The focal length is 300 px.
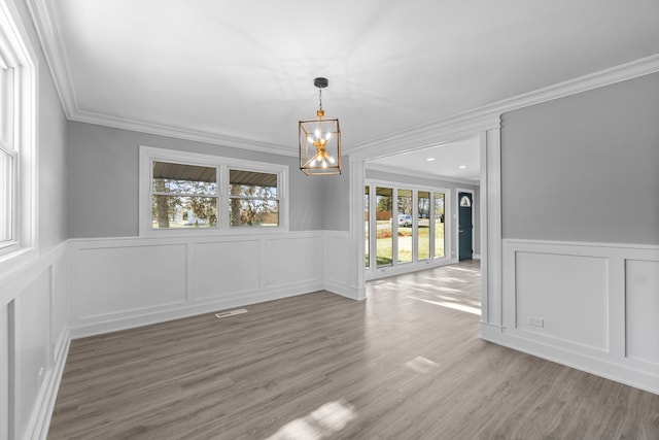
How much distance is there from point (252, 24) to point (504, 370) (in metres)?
3.38

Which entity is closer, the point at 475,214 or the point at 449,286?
the point at 449,286

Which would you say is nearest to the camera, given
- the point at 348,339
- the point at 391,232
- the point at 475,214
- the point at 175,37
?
the point at 175,37

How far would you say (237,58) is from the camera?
2316 mm

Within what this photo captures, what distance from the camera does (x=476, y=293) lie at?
5418 mm

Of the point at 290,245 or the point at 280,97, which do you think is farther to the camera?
the point at 290,245

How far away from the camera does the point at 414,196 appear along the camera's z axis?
8008mm

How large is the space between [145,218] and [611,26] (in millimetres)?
4805

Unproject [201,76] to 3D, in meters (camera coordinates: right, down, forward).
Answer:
(-1.11, -1.24, 2.62)

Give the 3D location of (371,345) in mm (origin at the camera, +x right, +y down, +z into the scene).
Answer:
(445, 1340, 3230)

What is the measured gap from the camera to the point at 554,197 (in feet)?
9.52

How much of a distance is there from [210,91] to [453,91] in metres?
2.34

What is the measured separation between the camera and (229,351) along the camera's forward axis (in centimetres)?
310

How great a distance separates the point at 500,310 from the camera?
128 inches

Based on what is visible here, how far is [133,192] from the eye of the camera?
383 cm

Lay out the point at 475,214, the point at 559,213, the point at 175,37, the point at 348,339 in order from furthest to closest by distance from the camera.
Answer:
the point at 475,214, the point at 348,339, the point at 559,213, the point at 175,37

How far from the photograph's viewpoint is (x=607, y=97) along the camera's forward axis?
8.54 feet

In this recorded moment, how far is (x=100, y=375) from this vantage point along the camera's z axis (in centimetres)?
263

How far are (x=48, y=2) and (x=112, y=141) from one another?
2.25 metres

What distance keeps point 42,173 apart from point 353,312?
143 inches

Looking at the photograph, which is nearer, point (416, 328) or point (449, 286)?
point (416, 328)

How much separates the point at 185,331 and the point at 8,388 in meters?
2.40

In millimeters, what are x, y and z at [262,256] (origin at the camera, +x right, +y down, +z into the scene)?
(-1100, 588, 4938)
